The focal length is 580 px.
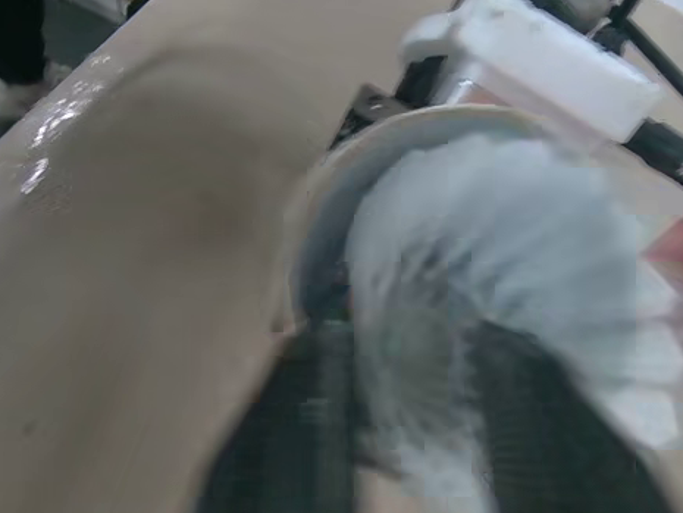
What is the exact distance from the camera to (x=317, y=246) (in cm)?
10.9

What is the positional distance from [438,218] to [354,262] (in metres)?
0.017

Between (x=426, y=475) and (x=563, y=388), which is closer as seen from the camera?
(x=563, y=388)

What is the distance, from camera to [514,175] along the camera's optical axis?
102mm

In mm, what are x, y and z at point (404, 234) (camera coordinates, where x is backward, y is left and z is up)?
(-104, -11, 4)

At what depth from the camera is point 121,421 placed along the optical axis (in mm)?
188

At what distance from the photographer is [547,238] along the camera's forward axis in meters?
0.101

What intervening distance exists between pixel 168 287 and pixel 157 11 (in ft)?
0.566

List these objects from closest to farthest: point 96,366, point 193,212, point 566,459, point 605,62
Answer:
1. point 566,459
2. point 605,62
3. point 96,366
4. point 193,212

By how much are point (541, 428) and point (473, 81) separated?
0.088 m

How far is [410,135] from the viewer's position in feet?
0.346

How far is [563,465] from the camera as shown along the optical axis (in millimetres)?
64

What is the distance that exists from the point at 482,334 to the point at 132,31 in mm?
274

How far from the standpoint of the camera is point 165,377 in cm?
20.1

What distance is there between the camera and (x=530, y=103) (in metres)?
0.132

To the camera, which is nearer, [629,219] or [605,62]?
[629,219]

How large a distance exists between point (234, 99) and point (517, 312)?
9.06 inches

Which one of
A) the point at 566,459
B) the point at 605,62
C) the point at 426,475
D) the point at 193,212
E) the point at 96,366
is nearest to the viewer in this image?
the point at 566,459

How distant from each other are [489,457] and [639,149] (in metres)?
0.112

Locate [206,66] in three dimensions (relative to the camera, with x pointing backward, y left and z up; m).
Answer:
(-0.302, 0.069, 0.097)

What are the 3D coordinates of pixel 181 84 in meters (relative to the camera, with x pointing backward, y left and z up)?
(-0.290, 0.078, 0.084)

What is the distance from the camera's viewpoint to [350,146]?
0.339ft

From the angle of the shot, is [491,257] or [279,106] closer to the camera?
[491,257]
